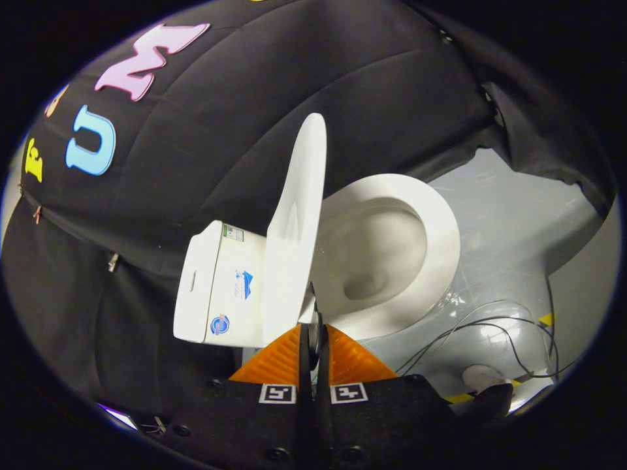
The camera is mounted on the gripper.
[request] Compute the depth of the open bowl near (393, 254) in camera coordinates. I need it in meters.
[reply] 0.532 meters
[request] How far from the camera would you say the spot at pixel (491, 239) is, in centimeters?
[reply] 53.5 centimeters
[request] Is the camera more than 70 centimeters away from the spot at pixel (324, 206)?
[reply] no
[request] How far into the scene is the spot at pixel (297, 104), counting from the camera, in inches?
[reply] 19.8 inches
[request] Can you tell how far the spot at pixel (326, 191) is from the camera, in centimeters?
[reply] 80.6 centimeters
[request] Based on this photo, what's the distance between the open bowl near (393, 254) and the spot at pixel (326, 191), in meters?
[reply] 0.404 meters
